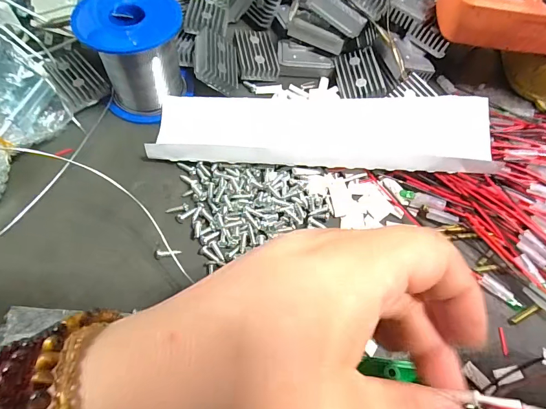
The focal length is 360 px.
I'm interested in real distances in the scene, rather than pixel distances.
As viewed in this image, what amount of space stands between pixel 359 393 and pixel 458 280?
0.181 ft

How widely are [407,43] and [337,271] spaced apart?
0.247 meters

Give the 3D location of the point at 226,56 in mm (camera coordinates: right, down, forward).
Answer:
(-36, -114, 277)

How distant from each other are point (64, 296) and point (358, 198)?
18.4 cm

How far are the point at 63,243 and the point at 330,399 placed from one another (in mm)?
185

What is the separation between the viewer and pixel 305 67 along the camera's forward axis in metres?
0.293

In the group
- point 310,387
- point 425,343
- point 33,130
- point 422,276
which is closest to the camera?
point 310,387

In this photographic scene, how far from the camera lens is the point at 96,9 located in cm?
22.8

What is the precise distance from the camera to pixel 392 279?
4.11 inches

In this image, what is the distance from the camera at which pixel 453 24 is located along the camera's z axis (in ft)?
0.839

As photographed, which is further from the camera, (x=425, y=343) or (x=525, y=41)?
(x=525, y=41)

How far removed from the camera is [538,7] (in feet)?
0.781

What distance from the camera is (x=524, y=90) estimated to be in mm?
290

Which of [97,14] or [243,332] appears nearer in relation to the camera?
[243,332]

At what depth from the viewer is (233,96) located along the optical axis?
278mm

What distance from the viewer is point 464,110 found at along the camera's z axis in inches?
9.68

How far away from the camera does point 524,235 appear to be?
22.0 centimetres

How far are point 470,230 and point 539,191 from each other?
0.057 metres

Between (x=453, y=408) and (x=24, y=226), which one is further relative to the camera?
(x=24, y=226)

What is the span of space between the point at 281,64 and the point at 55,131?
172 millimetres

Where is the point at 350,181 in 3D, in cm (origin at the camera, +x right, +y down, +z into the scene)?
(5.2, -1.6, 24.4)

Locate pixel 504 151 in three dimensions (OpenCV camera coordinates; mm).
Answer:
(157, -36, 245)

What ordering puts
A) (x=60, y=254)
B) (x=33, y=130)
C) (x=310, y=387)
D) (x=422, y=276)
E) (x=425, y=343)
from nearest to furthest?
(x=310, y=387)
(x=422, y=276)
(x=425, y=343)
(x=60, y=254)
(x=33, y=130)
